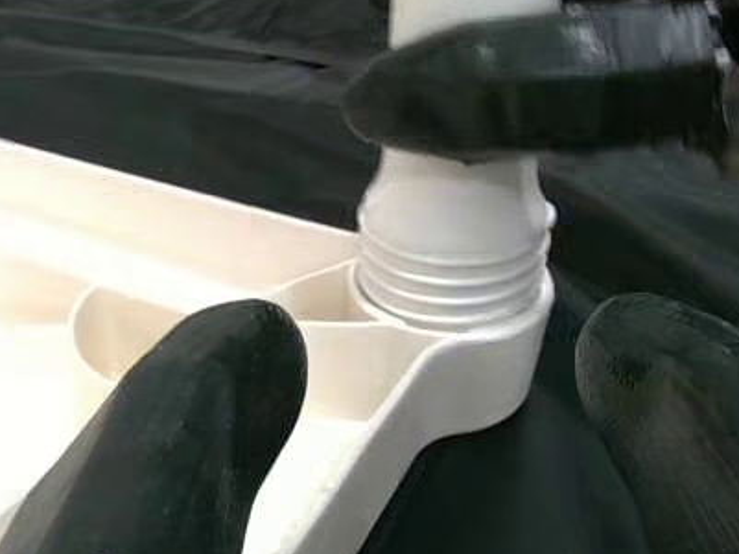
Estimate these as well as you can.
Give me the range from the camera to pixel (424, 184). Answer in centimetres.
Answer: 17.4 centimetres
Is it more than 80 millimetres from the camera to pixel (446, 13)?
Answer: yep
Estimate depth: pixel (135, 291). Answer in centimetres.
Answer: 21.6 centimetres
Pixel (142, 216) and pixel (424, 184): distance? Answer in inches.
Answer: 3.6 inches
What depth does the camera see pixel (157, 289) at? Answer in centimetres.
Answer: 21.7 centimetres
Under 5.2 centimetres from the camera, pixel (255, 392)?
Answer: nope
